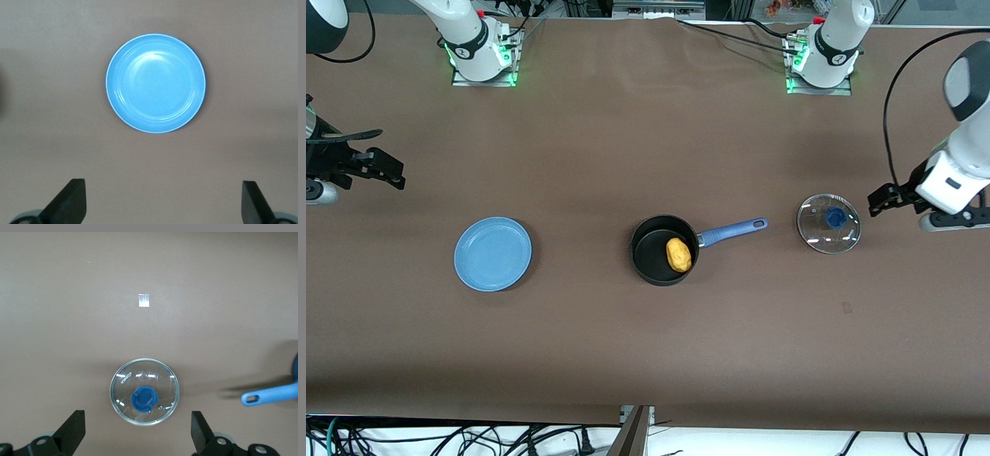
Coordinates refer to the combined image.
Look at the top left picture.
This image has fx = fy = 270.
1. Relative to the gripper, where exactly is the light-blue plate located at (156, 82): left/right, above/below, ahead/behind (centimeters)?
left by 4.2 cm, up by 2.9 cm and forward by 38.7 cm
